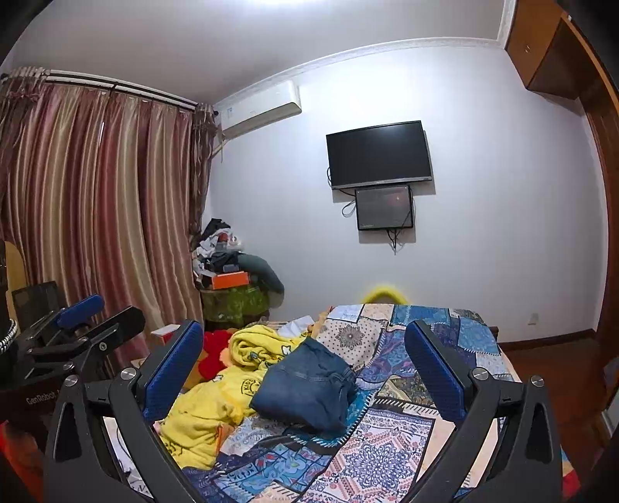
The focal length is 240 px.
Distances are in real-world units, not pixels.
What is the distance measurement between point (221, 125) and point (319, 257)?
170.1 cm

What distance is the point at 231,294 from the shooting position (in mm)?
1731

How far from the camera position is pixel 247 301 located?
184.4 cm

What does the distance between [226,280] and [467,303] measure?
1.770 meters

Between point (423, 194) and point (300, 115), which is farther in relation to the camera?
point (300, 115)

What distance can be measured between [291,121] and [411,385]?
2.049 m

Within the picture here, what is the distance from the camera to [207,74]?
5.195 feet

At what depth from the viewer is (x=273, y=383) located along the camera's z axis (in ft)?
1.752

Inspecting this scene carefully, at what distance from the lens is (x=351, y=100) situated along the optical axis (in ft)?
5.192

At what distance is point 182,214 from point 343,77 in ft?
6.048

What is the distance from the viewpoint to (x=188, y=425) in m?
0.450

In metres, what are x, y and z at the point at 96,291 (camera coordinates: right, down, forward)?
(-1.448, 0.254, 1.222)

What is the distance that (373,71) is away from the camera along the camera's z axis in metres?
1.459

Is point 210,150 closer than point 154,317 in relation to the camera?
No

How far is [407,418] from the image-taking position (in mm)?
405

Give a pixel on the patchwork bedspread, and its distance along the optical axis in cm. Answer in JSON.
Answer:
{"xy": [387, 445], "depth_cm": 34.5}

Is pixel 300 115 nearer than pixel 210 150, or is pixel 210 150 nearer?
pixel 300 115

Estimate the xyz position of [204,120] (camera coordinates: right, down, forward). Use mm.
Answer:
(-1005, -1409, 2045)
